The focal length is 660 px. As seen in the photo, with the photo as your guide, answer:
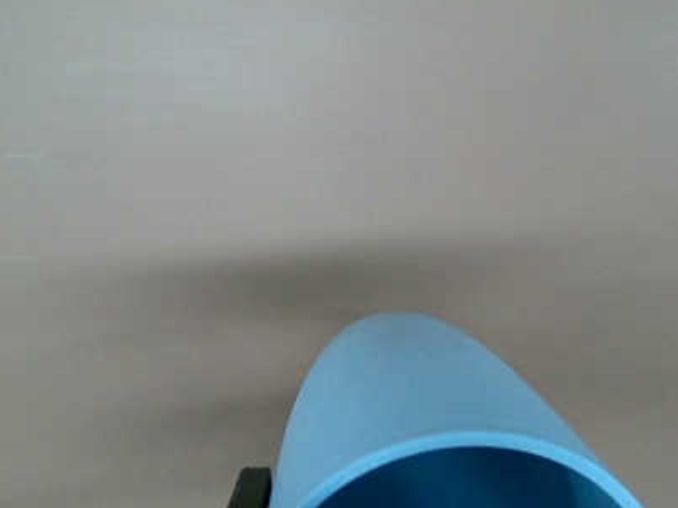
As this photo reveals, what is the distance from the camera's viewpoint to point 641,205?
29.7 centimetres

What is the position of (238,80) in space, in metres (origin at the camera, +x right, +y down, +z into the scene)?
(-0.041, -0.071, 0.268)

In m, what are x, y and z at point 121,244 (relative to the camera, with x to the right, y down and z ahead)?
(-0.092, -0.004, 0.275)

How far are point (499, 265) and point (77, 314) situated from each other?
18.6 cm

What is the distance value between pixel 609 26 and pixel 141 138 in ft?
0.66

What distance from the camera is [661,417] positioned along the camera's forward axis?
31.9 centimetres

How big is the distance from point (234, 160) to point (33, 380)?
0.13m

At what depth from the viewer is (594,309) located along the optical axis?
0.30m

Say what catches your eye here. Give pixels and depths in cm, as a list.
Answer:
- blue cup [446, 474]: 21.0 cm

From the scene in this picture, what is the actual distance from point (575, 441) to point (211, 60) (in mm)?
203

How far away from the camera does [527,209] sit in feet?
0.96

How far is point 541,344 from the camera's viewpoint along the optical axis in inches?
11.99

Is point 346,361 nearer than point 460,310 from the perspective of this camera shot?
Yes

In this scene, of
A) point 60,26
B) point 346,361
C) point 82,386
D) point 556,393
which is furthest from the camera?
point 556,393

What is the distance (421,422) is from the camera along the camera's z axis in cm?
12.5

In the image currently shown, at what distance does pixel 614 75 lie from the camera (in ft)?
0.93

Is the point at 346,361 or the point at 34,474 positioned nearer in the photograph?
the point at 346,361

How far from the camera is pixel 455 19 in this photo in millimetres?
273
